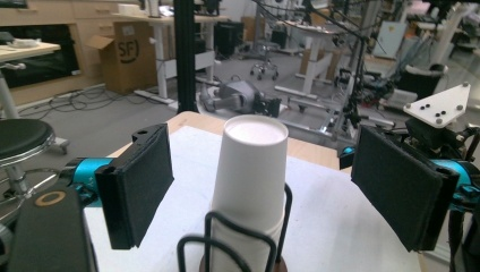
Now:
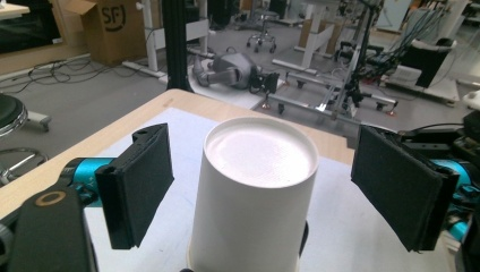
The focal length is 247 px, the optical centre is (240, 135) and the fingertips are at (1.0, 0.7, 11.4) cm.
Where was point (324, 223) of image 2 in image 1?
[314, 212]
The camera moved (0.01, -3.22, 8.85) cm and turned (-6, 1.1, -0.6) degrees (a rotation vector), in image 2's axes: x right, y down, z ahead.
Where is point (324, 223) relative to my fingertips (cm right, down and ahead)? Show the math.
Same point in image 1: (314, 212)
Lens distortion: small
With the camera's turn undone = (314, 212) rotated by (6, -1.1, 0.6) degrees = (306, 185)
Parallax in y = 185 - 223 = -38 px
Pixels from centre = 185 - 135 = 50 px
Depth = (focal length * move down - pixels from centre * move ahead) / parallax = (247 * (-3.22) - 50 * 8.85) / (-38) = (-795.34 - 442.5) / (-38) = -1237.84 / (-38) = 32.6 cm
Right of the camera = (x - centre x) * depth / focal length = (324 - 240) * 32.6 / 247 = 11.1 cm
Down from the camera = (y - centre y) * depth / focal length = (223 - 135) * 32.6 / 247 = 11.6 cm
From the fingertips = (right, down, depth) - fingertips = (11.1, 11.6, 32.6) - (1.0, 0.7, 11.4) = (10.1, 10.9, 21.2) cm
Would the fingertips close on that exact spot? no
